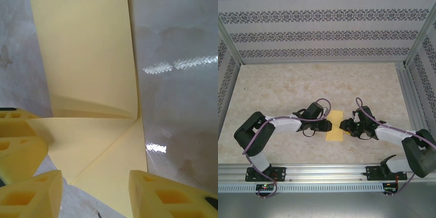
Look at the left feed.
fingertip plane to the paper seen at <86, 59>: 0.06 m
